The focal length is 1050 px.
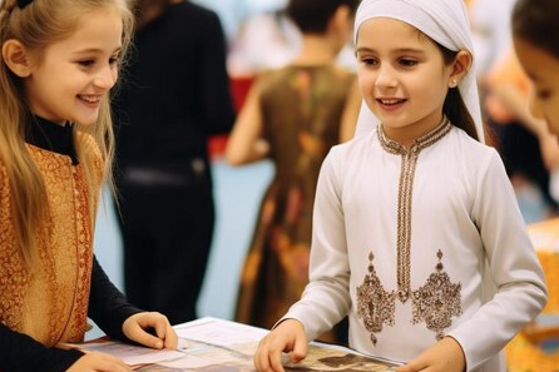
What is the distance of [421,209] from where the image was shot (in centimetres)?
204

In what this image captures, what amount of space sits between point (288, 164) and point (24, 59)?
1.98 meters

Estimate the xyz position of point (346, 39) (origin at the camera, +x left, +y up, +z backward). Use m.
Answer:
(-0.25, 0.54, -3.86)

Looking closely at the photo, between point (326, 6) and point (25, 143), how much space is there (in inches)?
79.7

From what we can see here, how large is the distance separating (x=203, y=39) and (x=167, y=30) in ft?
0.44

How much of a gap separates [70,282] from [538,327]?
8.69ft

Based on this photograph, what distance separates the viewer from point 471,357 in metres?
1.82

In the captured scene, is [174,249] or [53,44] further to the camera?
[174,249]

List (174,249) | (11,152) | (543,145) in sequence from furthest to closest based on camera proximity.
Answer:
(543,145) → (174,249) → (11,152)

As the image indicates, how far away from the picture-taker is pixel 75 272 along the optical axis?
2009 millimetres

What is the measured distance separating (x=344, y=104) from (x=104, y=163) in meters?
1.73

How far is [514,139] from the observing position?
7776mm

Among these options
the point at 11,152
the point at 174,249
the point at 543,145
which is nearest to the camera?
the point at 11,152

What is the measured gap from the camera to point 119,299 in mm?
2156

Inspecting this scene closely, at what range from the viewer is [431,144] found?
2.09 m

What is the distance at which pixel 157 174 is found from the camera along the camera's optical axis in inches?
152

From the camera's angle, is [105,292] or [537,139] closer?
[105,292]

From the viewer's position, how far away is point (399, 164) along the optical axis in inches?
82.5

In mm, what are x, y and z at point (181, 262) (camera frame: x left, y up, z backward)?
(370, -287, -3939)

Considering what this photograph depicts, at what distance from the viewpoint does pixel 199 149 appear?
3928 mm

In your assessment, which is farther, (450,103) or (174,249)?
(174,249)

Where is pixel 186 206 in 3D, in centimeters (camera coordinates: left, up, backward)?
(35, -7, -390)

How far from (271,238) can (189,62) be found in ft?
2.36
